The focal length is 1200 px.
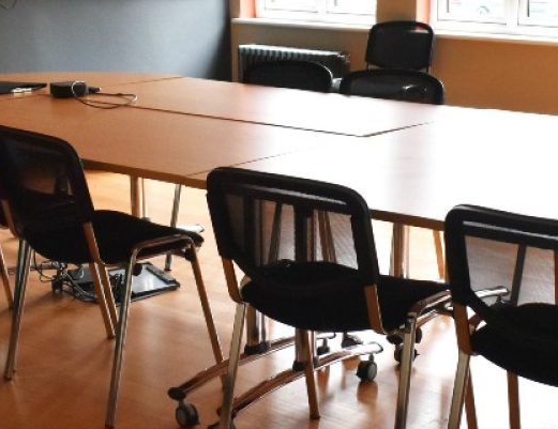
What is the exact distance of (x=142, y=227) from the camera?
3861 mm

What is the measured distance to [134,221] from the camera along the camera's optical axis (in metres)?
3.93

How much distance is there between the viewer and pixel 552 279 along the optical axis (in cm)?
256

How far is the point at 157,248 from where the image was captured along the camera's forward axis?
3631 mm

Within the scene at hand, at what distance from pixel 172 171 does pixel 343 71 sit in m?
4.30

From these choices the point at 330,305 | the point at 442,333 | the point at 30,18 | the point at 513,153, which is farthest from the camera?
the point at 30,18

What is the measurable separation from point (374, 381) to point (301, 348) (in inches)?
15.1

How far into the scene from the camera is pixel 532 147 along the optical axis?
3.71 metres

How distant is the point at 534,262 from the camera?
2.51 metres

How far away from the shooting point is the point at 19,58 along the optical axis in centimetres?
714

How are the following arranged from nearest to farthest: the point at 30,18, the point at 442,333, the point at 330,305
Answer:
1. the point at 330,305
2. the point at 442,333
3. the point at 30,18

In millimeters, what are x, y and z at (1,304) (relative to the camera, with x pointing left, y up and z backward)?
(1062, -347, -4730)

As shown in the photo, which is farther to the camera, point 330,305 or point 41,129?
point 41,129

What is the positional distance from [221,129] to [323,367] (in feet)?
2.85

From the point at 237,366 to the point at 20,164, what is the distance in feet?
2.87

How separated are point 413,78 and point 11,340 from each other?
77.1 inches

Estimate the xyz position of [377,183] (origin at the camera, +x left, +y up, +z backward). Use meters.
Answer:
(-0.26, 0.08, -3.19)

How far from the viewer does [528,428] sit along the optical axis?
3448mm

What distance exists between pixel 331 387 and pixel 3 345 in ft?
4.02

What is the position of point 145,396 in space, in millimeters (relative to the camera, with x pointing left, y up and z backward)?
(412, -565, -3772)

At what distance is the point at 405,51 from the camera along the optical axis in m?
6.98

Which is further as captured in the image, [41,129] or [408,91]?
[408,91]

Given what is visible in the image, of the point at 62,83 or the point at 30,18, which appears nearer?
the point at 62,83
